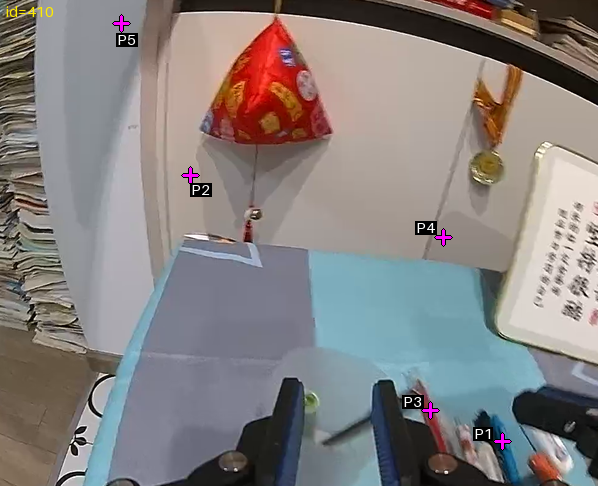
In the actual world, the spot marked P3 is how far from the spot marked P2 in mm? 561 mm
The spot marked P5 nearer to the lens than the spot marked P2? yes
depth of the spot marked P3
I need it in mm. 286 mm
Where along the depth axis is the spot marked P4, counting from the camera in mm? 708 mm
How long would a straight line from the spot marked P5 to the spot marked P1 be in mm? 720 mm
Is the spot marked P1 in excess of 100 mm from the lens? yes
